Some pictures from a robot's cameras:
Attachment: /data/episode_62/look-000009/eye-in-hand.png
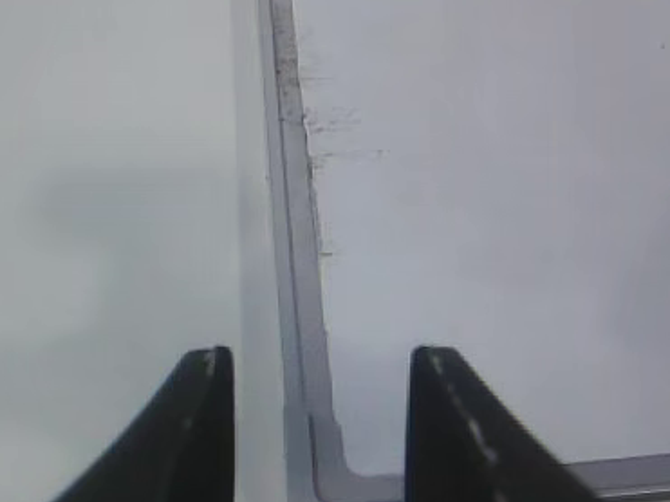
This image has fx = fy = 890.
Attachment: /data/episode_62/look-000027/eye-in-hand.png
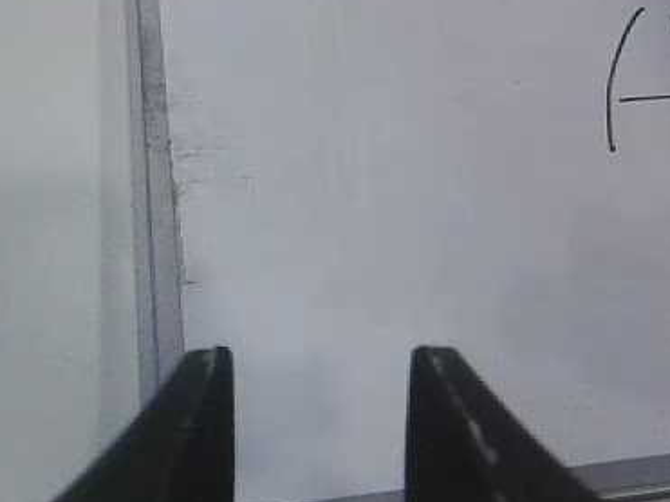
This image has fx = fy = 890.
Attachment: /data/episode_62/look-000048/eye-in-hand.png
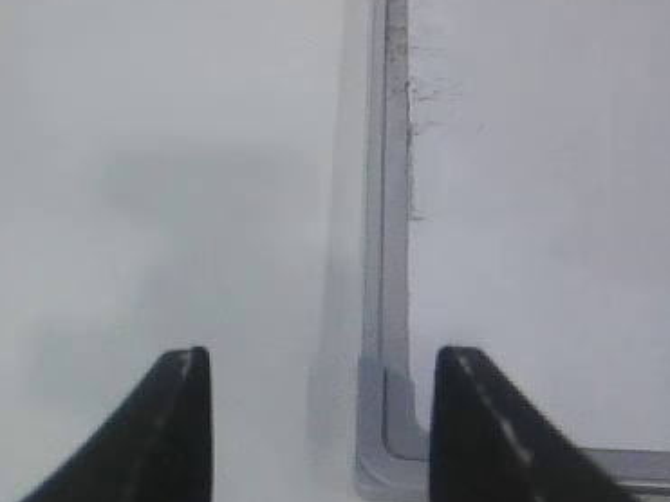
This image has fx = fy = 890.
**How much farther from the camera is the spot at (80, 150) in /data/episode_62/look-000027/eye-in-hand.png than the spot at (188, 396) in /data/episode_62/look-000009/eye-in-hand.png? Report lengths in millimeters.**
285 millimeters

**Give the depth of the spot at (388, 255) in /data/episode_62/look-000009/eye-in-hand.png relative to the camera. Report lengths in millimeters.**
352 millimeters

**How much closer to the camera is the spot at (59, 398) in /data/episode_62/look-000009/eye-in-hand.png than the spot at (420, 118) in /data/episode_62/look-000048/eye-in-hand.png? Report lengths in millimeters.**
54 millimeters

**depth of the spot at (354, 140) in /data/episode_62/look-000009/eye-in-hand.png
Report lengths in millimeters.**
385 millimeters

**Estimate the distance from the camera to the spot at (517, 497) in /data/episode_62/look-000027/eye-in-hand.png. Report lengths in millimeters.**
84 millimeters

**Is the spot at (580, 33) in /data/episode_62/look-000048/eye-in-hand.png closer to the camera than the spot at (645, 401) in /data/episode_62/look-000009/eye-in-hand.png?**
No

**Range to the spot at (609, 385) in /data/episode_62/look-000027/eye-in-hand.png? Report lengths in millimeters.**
335 millimeters

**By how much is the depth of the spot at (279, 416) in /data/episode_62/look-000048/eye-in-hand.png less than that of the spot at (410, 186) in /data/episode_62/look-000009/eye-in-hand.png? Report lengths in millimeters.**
52 millimeters

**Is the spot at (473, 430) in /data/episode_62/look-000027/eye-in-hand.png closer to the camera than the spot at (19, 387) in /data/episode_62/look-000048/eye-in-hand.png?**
Yes

